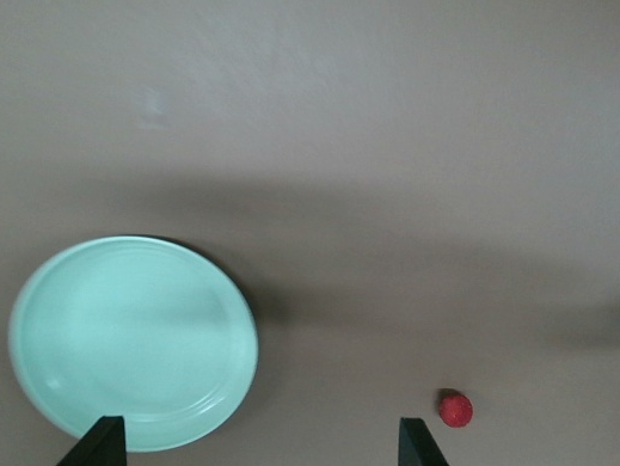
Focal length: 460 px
- Find the depth of the point at (276, 406). Answer in cm.
- 42.8 cm
- Tell me if the point at (439, 382) is beyond 20 cm from the camera.
- yes
- Okay, the point at (100, 269) versus the point at (533, 360): which one's closer to the camera?
- the point at (100, 269)
- Tell me the distance from the viewpoint to the point at (476, 148). Answer in cm.
- 39.3 cm
